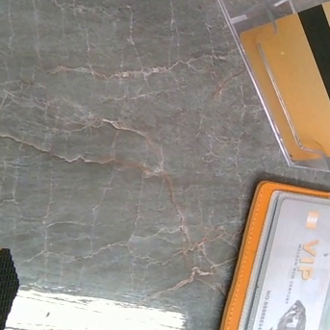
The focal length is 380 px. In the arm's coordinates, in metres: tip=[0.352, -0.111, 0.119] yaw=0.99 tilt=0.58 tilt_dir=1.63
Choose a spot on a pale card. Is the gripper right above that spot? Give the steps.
Pale card: at (305, 275)
Where the gripper would land: (101, 174)
Gap right in the image ~ 0.124 m
Gap up in the image ~ -0.079 m
Image right, in the arm's axes = (cos(yaw), sin(yaw)) = (cos(0.99), sin(0.99)) = (0.549, 0.836)
Image up, in the arm's axes = (-sin(yaw), cos(yaw)) = (-0.836, 0.549)
Move = gap right * image right + gap up * image up = 0.124 * (0.549, 0.836) + (-0.079) * (-0.836, 0.549) = (0.134, 0.060) m
Target = tip + move = (0.352, -0.111) + (0.134, 0.060) = (0.486, -0.051) m
Distance to move = sqrt(0.134**2 + 0.060**2) = 0.147 m
Lined up (within 0.02 m)? 0.147 >= 0.02, so no
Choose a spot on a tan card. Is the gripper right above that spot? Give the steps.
Tan card: at (320, 83)
Where the gripper would land: (101, 174)
Gap right in the image ~ 0.107 m
Gap up in the image ~ 0.044 m
Image right, in the arm's axes = (cos(yaw), sin(yaw)) = (cos(0.99), sin(0.99)) = (0.549, 0.836)
Image up, in the arm's axes = (-sin(yaw), cos(yaw)) = (-0.836, 0.549)
Move = gap right * image right + gap up * image up = 0.107 * (0.549, 0.836) + 0.044 * (-0.836, 0.549) = (0.022, 0.114) m
Target = tip + move = (0.352, -0.111) + (0.022, 0.114) = (0.374, 0.003) m
Distance to move = sqrt(0.022**2 + 0.114**2) = 0.116 m
Lined up (within 0.02 m)? 0.116 >= 0.02, so no
